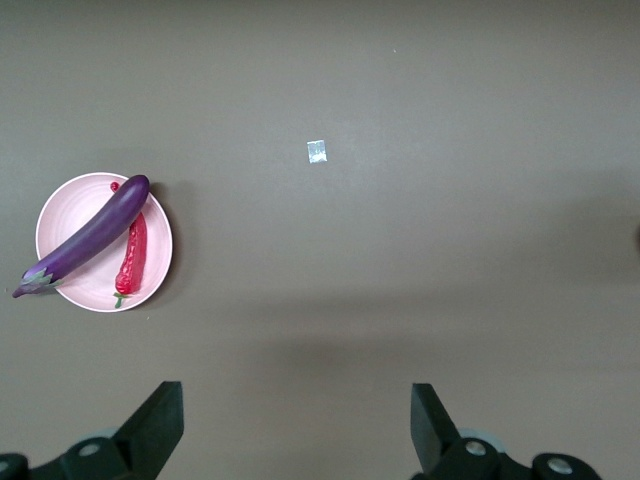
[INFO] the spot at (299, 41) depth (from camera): 21.0 inches
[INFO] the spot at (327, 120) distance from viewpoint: 21.3 inches
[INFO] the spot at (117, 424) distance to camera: 23.3 inches
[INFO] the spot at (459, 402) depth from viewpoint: 22.1 inches
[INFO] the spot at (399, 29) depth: 20.7 inches
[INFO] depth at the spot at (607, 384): 21.6 inches
